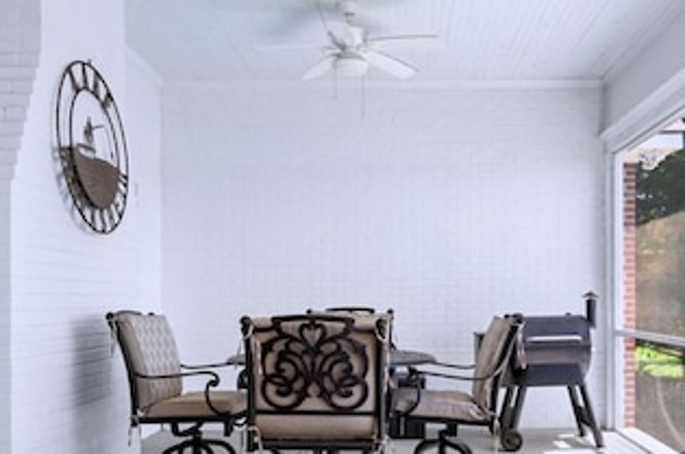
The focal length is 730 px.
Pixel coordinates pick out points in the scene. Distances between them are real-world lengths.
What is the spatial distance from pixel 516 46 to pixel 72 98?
3.32m

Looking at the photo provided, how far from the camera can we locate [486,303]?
20.8 feet

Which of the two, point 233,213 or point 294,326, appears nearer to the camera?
point 294,326

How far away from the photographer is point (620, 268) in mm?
6154

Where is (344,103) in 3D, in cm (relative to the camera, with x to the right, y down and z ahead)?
(4, -108, 661)

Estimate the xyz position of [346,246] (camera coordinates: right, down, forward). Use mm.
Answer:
(52, 182, 6471)

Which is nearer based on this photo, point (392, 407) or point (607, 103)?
point (392, 407)

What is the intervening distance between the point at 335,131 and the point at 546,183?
193 centimetres

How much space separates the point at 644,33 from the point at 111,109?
11.8 ft

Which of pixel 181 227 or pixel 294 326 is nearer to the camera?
pixel 294 326

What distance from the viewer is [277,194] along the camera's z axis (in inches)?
259

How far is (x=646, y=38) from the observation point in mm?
5211

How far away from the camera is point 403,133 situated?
654 centimetres

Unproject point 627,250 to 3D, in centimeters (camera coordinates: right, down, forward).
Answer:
(247, 21, 614)

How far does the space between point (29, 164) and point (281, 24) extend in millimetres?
2465

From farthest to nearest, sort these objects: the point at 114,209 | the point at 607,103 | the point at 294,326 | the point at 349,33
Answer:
the point at 607,103 > the point at 349,33 > the point at 114,209 > the point at 294,326

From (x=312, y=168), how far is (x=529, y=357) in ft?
8.25

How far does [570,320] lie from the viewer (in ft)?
18.4

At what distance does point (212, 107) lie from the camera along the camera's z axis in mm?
6713

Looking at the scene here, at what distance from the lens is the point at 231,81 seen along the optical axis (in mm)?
6666

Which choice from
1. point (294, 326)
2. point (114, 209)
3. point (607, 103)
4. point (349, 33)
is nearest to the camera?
point (294, 326)

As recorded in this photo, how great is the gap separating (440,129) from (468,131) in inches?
9.9

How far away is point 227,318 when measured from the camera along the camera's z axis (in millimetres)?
6477
